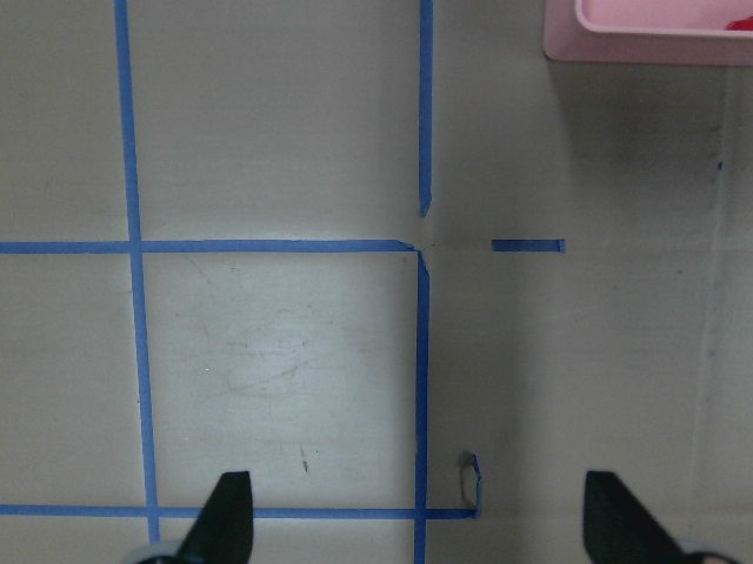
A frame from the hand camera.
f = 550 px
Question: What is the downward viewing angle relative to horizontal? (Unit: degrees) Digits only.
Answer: 82

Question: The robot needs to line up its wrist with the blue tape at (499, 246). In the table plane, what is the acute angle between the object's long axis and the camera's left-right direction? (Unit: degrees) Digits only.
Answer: 0

